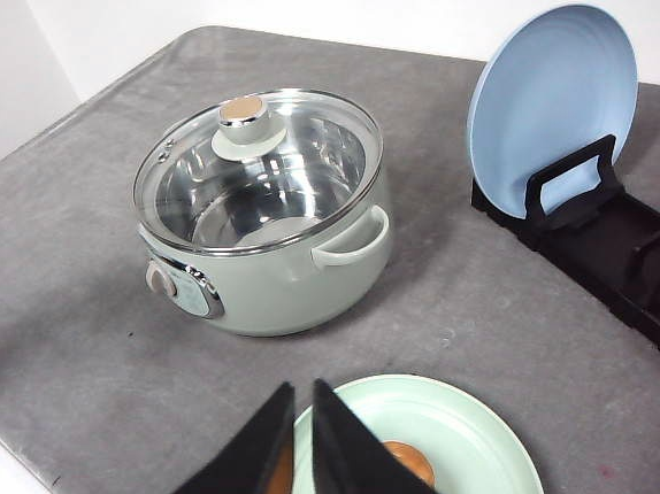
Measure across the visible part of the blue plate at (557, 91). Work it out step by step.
Physical span ≈ 19.1 cm
Edge pixels: (470, 154), (633, 52)
Apparent span = sqrt((633 - 470)^2 + (154 - 52)^2) = 192 px
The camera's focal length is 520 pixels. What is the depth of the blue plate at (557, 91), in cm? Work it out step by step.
Depth = focal length * physical span / apparent span = 520 * 19.1 / 192 = 51.7 cm
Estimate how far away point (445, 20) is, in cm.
77.9
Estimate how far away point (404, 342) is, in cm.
48.8
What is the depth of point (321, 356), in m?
0.49
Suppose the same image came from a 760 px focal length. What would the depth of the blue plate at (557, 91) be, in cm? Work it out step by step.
Depth = focal length * physical span / apparent span = 760 * 19.1 / 192 = 75.6 cm
